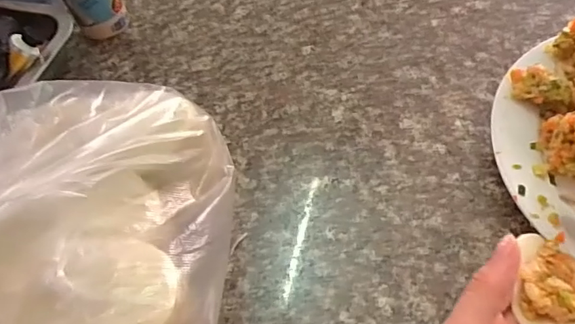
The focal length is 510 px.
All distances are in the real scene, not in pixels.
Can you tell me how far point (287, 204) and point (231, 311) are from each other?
0.276ft

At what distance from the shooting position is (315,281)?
34.8cm

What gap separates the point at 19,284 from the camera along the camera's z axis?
25.1 centimetres

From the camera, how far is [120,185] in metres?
0.307

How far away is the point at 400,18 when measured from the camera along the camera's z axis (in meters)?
0.481

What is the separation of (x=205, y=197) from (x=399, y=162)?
0.148m

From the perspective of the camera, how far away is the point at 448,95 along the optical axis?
1.379 ft

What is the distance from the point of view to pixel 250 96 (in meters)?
0.449

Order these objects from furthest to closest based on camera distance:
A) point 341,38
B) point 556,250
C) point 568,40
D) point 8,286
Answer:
point 341,38 → point 568,40 → point 556,250 → point 8,286

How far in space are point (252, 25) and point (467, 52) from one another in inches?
8.16

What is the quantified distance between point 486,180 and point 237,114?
209 millimetres

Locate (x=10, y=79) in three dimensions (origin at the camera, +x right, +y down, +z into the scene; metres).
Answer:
(-0.212, -0.064, 0.412)

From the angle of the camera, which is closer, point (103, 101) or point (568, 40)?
point (103, 101)

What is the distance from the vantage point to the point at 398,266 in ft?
1.126

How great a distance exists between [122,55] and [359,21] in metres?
0.230

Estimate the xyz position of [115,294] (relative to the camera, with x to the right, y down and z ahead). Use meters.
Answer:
(-0.089, 0.068, 0.280)

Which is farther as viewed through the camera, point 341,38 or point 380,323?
point 341,38

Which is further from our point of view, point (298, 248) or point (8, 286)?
point (298, 248)

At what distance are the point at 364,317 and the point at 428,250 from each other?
6.4 centimetres

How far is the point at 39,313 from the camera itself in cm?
26.4

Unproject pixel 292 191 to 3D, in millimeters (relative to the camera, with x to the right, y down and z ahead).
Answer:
(5, 22, 388)

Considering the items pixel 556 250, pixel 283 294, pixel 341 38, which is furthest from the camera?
pixel 341 38

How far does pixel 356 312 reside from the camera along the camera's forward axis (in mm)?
330
